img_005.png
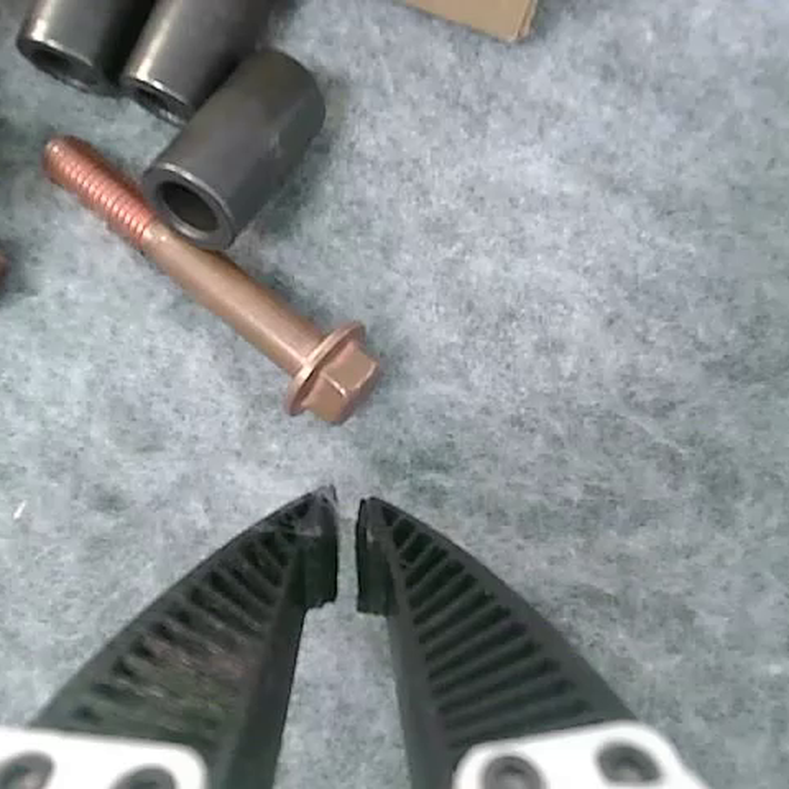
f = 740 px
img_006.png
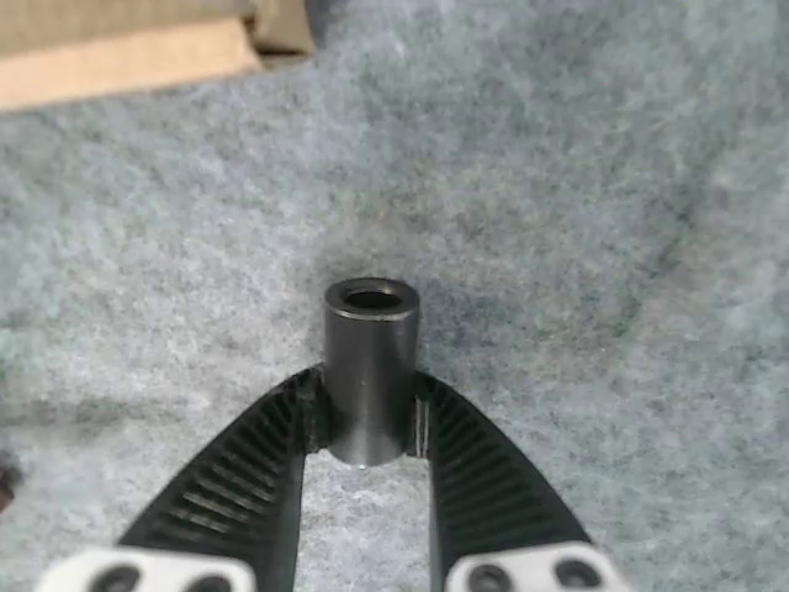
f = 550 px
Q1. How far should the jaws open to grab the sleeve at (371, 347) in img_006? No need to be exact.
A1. 2 cm wide.

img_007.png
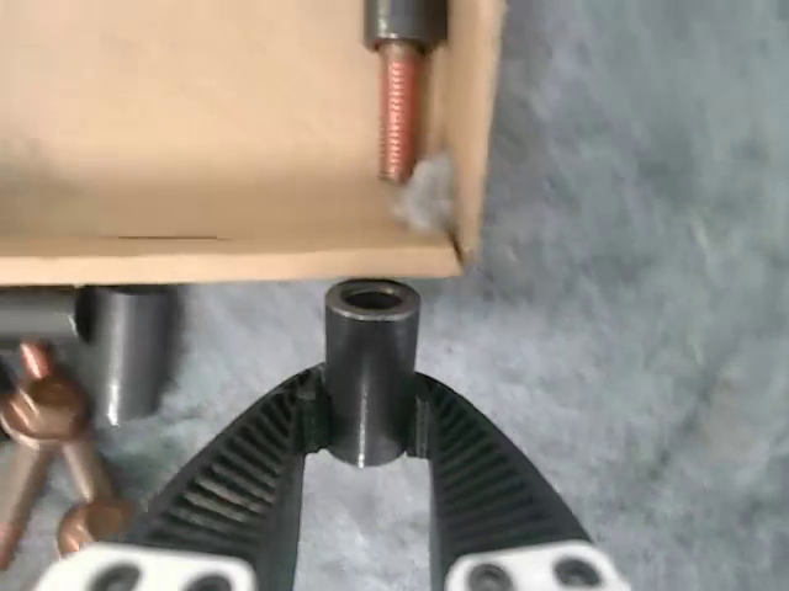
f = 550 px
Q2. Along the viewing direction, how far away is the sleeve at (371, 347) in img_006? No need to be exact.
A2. It's about 10 cm away.

